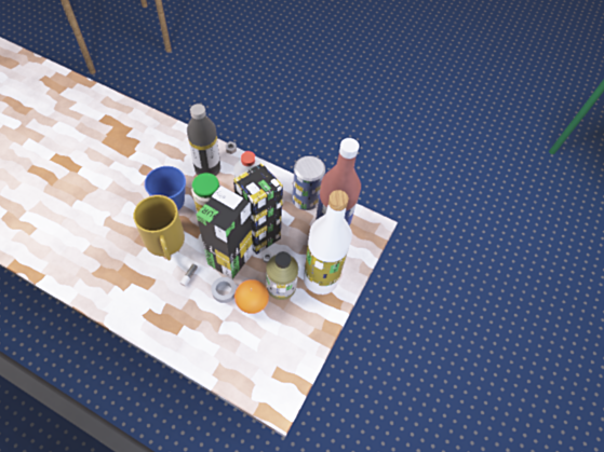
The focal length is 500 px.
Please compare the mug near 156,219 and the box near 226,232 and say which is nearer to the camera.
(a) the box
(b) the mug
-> (a)
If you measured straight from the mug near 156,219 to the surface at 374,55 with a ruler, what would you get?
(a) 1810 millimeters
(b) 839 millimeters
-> (a)
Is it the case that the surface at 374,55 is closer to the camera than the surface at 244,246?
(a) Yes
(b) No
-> (b)
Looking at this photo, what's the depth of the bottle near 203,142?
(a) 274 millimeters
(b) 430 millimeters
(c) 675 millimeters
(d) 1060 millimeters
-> (d)
